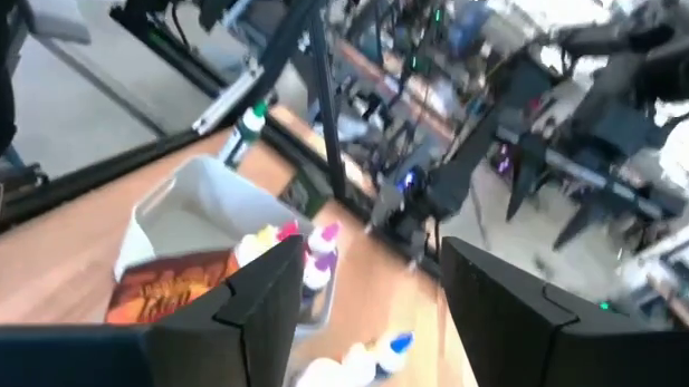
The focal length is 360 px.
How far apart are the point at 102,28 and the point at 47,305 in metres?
2.427

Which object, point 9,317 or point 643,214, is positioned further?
point 643,214

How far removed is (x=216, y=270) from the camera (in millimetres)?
267

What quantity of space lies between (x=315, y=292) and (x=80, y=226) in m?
0.231

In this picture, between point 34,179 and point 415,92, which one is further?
point 415,92

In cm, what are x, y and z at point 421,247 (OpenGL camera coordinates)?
(14.7, -10.2, -69.1)

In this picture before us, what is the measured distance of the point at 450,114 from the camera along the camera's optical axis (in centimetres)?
216.6

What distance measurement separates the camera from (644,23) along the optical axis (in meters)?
0.358

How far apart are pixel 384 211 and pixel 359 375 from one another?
0.418m

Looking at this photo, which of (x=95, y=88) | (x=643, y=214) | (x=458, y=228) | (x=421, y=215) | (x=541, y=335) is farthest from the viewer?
(x=458, y=228)

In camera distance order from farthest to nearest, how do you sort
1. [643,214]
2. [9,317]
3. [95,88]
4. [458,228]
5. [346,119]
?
1. [458,228]
2. [346,119]
3. [95,88]
4. [643,214]
5. [9,317]

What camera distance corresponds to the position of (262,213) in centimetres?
41.9

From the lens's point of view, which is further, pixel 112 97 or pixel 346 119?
pixel 346 119

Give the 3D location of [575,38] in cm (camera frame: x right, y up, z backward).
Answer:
(32.9, 22.0, -51.1)

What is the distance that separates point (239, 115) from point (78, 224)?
12.64 inches

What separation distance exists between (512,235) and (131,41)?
13.347ft

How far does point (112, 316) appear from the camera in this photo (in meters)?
0.234

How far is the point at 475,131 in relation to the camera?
1.878ft

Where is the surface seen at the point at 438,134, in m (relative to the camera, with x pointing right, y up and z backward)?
(0.466, 0.294, -1.800)

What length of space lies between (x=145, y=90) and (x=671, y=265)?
4.552m

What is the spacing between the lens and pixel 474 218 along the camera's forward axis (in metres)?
3.871

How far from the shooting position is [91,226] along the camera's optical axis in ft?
1.133

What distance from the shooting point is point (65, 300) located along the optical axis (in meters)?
0.288
